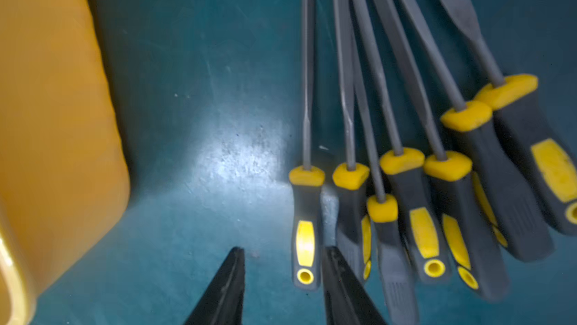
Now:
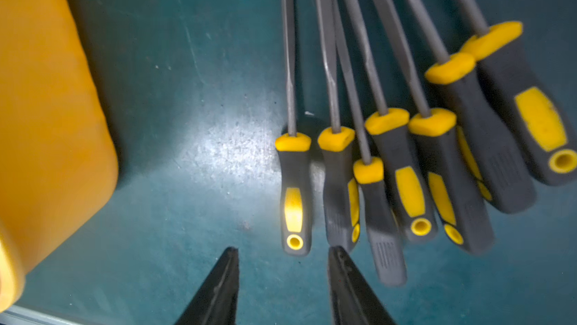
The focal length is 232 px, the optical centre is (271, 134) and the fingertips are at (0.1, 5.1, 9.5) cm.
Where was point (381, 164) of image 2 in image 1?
[396, 203]
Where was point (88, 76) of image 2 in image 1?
[108, 100]
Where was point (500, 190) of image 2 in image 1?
[516, 237]
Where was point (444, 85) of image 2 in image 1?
[460, 132]
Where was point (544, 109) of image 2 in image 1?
[560, 160]
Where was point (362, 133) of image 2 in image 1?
[377, 171]
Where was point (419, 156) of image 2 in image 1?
[434, 198]
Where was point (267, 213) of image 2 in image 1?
[277, 242]
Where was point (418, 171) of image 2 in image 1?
[433, 213]
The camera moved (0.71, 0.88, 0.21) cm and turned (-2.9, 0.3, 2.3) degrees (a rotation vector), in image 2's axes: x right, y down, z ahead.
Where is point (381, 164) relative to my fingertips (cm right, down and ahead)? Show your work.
Match in image 1: (396, 203)
Lens distortion: small, but non-square pixels can throw off triangulation
Depth ≈ 10.0 cm
Right of the camera = (x - centre x) × depth / focal length = (381 - 271) × 10.0 / 232 = 4.7 cm
Down from the camera = (y - centre y) × depth / focal length = (164 - 134) × 10.0 / 232 = 1.3 cm
From the fingertips = (right, down, depth) - fingertips = (4.7, 1.3, 10.0) - (0.1, 5.1, 9.5) = (4.6, -3.8, 0.5) cm
Between the fingers? no
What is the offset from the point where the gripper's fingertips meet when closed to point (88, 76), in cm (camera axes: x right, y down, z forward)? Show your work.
Match in image 1: (108, 100)
Lens distortion: small
With the camera's turn undone = (108, 100) rotated by (2.9, -0.3, -2.3) degrees = (103, 94)
Parallax in y = 94 - 76 = 18 px
Pixels from centre = 94 - 134 = -40 px
Depth = (focal length × move down - pixels from centre × move ahead) / parallax = (232 × 0.88 - (-40) × 0.21) / 18 = (204.16 - (-8.4)) / 18 = 212.56 / 18 = 11.8 cm
Right of the camera ≈ -9.4 cm
Down from the camera ≈ -2.8 cm
From the fingertips = (right, down, depth) - fingertips = (-9.4, -2.8, 11.8) - (0.1, 5.1, 9.5) = (-9.5, -7.9, 2.3) cm
Between the fingers? no
